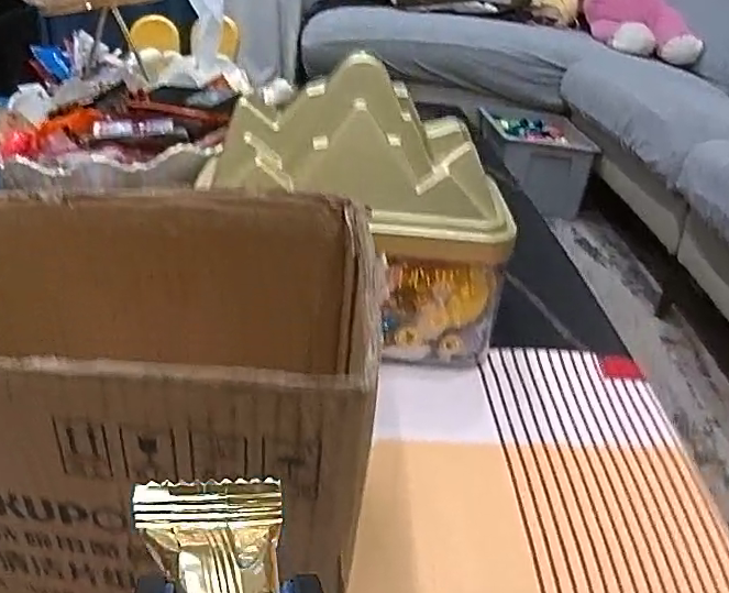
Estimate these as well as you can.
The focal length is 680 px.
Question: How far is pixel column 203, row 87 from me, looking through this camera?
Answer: Close to 64.3 centimeters.

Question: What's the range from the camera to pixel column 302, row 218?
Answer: Its depth is about 30.8 centimeters.

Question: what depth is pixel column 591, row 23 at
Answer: Around 222.2 centimeters.

